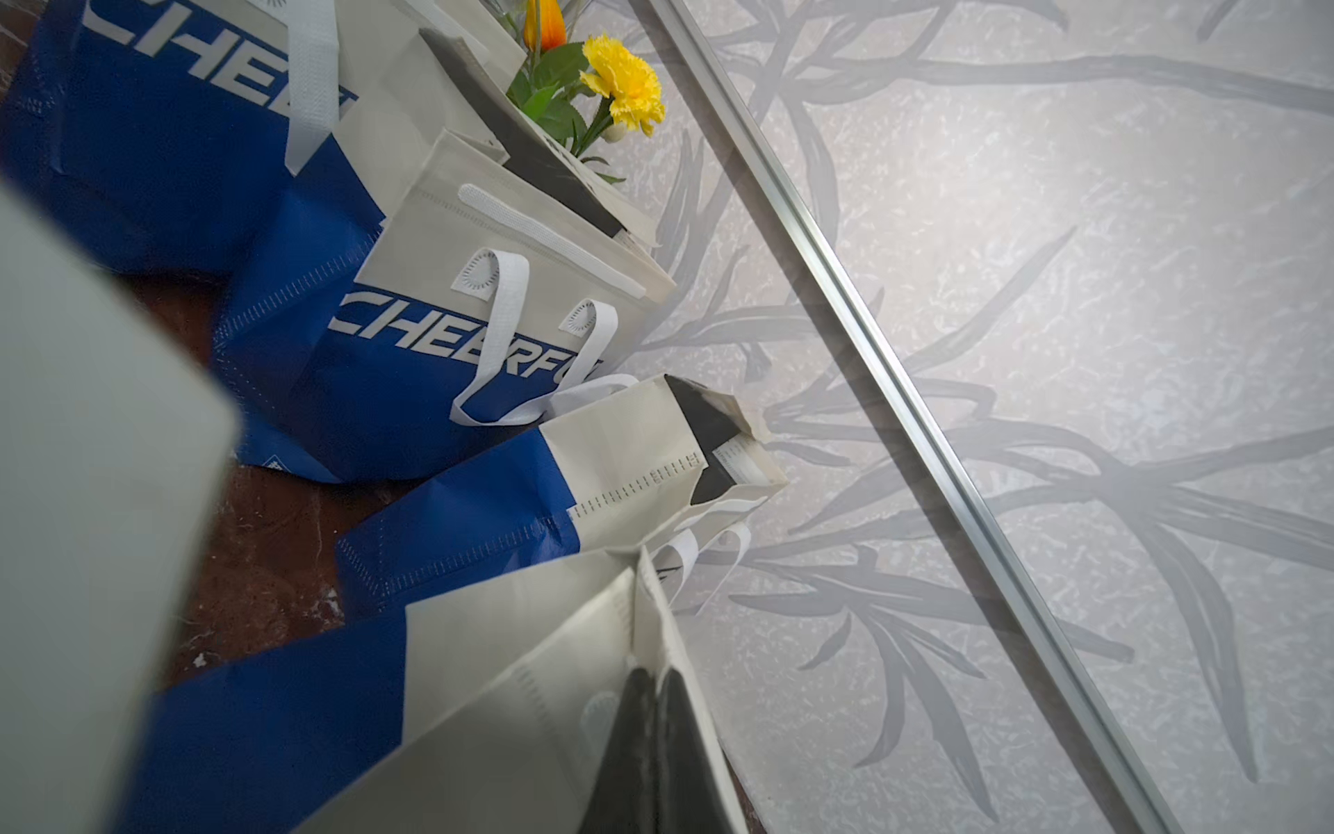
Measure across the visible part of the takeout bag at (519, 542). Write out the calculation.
Real span: about 30.7 cm
Opposite edges: (345, 614), (760, 444)
Span in the image = sqrt((760 - 345)^2 + (614 - 444)^2) = 448 px
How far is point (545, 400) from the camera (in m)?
0.362
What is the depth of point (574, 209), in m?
0.289
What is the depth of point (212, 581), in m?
0.273
